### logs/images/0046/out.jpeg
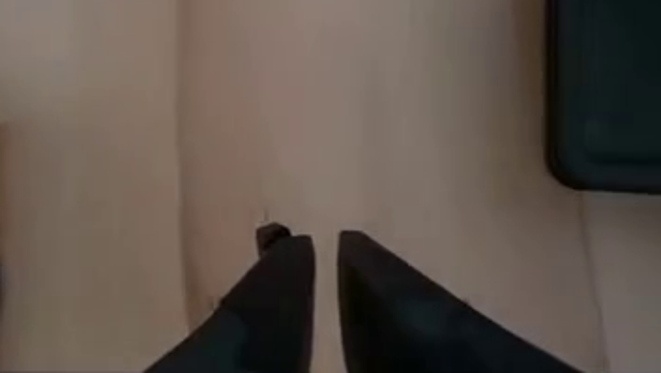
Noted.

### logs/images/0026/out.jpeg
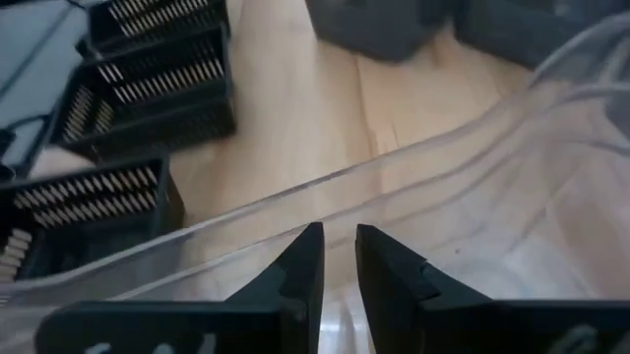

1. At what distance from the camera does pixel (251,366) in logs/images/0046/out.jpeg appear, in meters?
Pixel (251,366) in logs/images/0046/out.jpeg sits 0.061 meters from the camera.
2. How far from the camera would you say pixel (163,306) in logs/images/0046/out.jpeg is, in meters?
Seen from the camera, pixel (163,306) in logs/images/0046/out.jpeg lies at a depth of 0.219 meters.
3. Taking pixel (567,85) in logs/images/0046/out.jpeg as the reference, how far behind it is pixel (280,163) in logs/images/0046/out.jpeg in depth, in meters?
Along the depth axis, pixel (280,163) in logs/images/0046/out.jpeg lies beyond pixel (567,85) in logs/images/0046/out.jpeg by 0.062 meters.
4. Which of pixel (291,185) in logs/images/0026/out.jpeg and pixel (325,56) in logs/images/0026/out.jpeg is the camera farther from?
Looking at pixel (291,185) in logs/images/0026/out.jpeg and pixel (325,56) in logs/images/0026/out.jpeg, the one further back is pixel (325,56) in logs/images/0026/out.jpeg.
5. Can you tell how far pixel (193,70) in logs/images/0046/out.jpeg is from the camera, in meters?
The depth at pixel (193,70) in logs/images/0046/out.jpeg is 0.232 meters.
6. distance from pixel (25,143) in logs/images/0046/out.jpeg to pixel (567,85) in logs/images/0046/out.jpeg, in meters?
Straight-line distance, pixel (25,143) in logs/images/0046/out.jpeg to pixel (567,85) in logs/images/0046/out.jpeg: 0.196 meters.
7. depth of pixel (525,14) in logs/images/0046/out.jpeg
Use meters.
The z-distance from the camera to pixel (525,14) in logs/images/0046/out.jpeg is 0.228 meters.
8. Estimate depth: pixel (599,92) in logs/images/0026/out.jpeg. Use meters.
The distance from the camera to pixel (599,92) in logs/images/0026/out.jpeg comes out to 0.257 meters.
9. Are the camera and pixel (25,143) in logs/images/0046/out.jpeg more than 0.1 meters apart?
yep
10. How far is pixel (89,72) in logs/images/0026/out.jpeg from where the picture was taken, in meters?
The distance from the camera to pixel (89,72) in logs/images/0026/out.jpeg comes out to 0.315 meters.
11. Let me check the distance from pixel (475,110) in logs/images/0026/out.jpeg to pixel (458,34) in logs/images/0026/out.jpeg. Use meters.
Pixel (458,34) in logs/images/0026/out.jpeg lies at a distance from pixel (475,110) in logs/images/0026/out.jpeg of about 0.098 meters.
